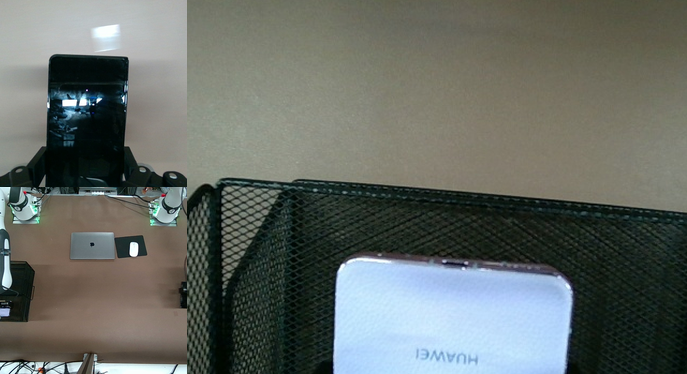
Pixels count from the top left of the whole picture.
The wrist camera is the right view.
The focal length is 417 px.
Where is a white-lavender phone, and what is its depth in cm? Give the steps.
Position in the image: (453, 331)
Opposite edges: (333, 368), (564, 372)
Apparent size = √((564 - 333)² + (372 - 368)²) = 231 px
Physical size ≈ 7.3 cm
Distance from the camera = focal length × physical size / apparent size = 417 × 7.3 / 231 = 13.2 cm
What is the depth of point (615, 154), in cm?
23.8
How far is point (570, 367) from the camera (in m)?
0.14
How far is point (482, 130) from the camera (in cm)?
23.6
